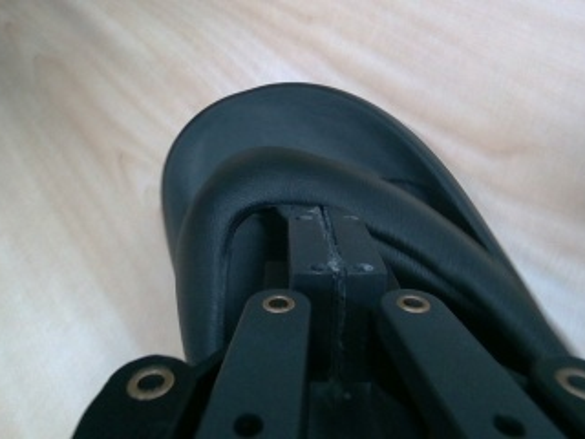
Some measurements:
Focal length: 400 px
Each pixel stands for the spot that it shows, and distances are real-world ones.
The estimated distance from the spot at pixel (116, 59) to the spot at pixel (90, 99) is 1.3 inches.
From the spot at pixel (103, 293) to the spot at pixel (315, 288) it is 5.6 inches.
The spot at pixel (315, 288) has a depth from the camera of 3.0 inches.
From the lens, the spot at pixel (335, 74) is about 8.0 inches away.
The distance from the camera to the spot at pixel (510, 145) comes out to 6.5 inches.
